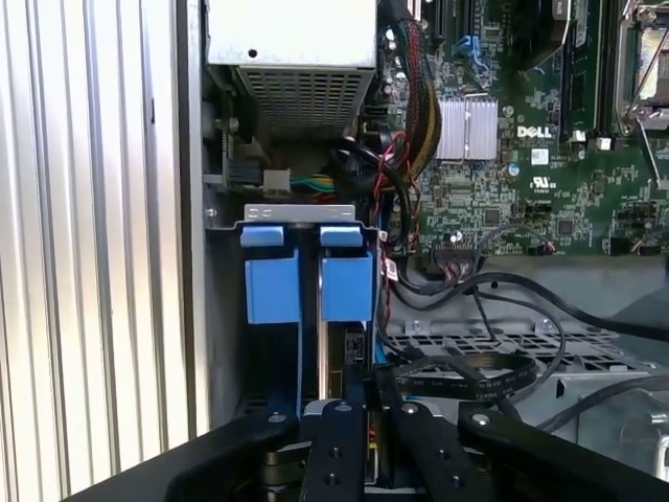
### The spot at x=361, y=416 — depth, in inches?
~4.0 in

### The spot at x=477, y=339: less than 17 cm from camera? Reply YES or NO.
NO

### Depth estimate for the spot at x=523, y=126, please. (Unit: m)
~0.306 m

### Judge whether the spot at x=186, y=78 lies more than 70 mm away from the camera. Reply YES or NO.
YES

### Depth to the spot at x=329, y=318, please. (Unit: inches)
~6.7 in

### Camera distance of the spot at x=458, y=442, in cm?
~8.9 cm

